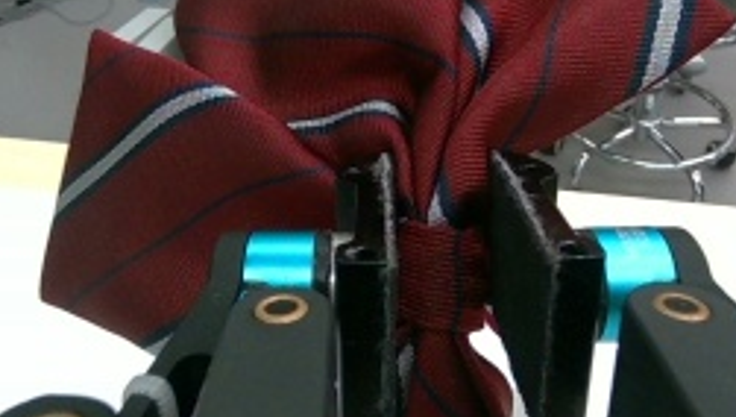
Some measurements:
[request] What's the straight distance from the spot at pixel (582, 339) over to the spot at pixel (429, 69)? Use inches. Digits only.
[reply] 1.8
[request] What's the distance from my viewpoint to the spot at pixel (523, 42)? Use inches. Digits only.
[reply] 4.0
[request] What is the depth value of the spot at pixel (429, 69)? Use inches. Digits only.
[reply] 3.8
